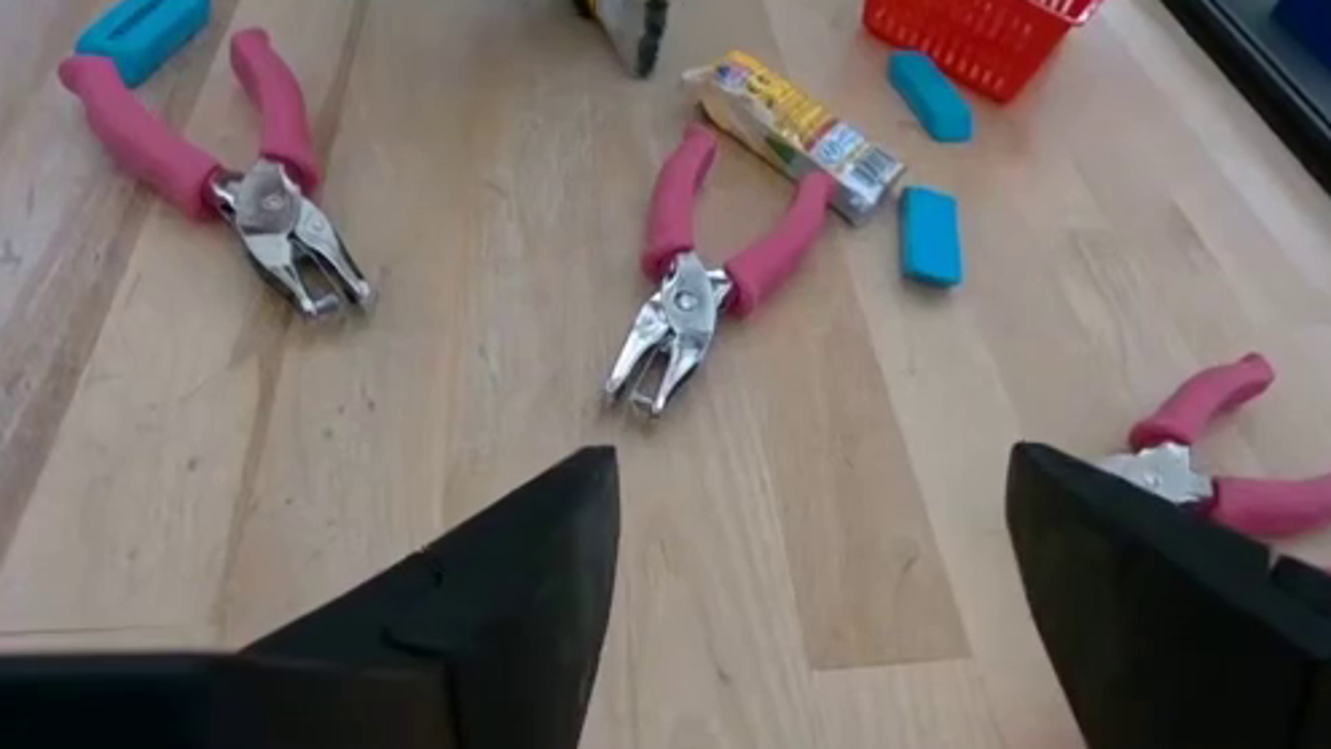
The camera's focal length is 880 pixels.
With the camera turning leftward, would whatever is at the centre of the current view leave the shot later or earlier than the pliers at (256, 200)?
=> Earlier
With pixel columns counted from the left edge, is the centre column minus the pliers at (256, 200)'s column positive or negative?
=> Positive
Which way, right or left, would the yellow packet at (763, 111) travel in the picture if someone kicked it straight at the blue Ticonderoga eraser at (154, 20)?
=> Left
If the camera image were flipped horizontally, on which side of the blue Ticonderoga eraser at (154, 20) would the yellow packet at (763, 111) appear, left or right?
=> Left
